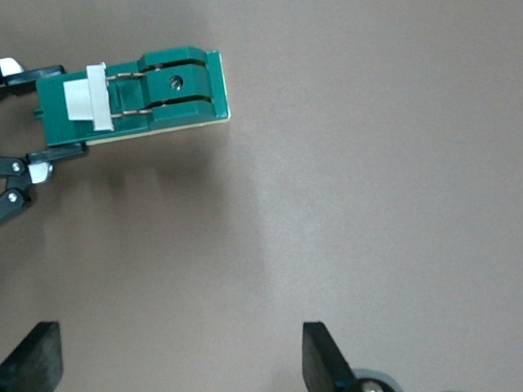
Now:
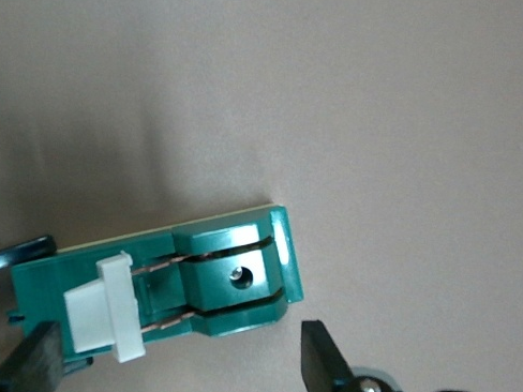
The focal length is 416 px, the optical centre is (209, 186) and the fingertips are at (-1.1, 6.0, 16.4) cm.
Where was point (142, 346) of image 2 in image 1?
[110, 123]
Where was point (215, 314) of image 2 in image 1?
[157, 105]
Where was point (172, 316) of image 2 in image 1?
[134, 113]
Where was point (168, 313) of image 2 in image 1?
[131, 110]
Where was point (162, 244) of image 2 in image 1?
[129, 65]
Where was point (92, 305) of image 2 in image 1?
[80, 92]
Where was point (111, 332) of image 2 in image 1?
[91, 111]
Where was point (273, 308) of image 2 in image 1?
[198, 105]
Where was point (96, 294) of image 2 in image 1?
[83, 85]
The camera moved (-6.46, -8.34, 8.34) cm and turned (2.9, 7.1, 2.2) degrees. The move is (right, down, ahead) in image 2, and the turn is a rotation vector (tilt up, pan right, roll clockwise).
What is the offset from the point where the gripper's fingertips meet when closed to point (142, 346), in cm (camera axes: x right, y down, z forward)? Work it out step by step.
In image 1: (110, 123)
Lens distortion: small
Corrected for the turn = (110, 123) rotated by (-2.9, -7.1, -2.2) degrees = (52, 147)
Disparity in y = 147 - 346 = -199 px
Pixels from centre = 147 - 186 = -39 px
Depth = (focal length * move down - pixels from centre * move ahead) / disparity = (416 * (-8.34) - (-39) * 8.34) / (-199) = (-3469.44 - (-325.26)) / (-199) = -3144.18 / (-199) = 15.8 cm
Right of the camera = (x - centre x) * depth / focal length = (142 - 209) * 15.8 / 416 = -2.5 cm
Down from the camera = (y - centre y) * depth / focal length = (346 - 186) * 15.8 / 416 = 6.1 cm
From the fingertips = (right, down, depth) - fingertips = (-2.5, 6.1, 15.8) - (-1.1, 6.0, 16.4) = (-1.4, 0.1, -0.6) cm
Is that point where the fingertips would close? yes
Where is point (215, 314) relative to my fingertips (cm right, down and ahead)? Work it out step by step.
In image 1: (157, 105)
Lens distortion: small
Corrected for the turn = (157, 105) rotated by (-2.9, -7.1, -2.2) degrees = (101, 128)
Disparity in y = 128 - 314 = -186 px
Pixels from centre = 128 - 186 = -58 px
Depth = (focal length * move down - pixels from centre * move ahead) / disparity = (416 * (-8.34) - (-58) * 8.34) / (-186) = (-3469.44 - (-483.72)) / (-186) = -2985.72 / (-186) = 16.1 cm
Right of the camera = (x - centre x) * depth / focal length = (215 - 209) * 16.1 / 416 = 0.2 cm
Down from the camera = (y - centre y) * depth / focal length = (314 - 186) * 16.1 / 416 = 5.0 cm
From the fingertips = (right, down, depth) - fingertips = (0.2, 5.0, 16.1) - (-1.1, 6.0, 16.4) = (1.3, -1.0, -0.3) cm
Is that point where the fingertips would close? maybe
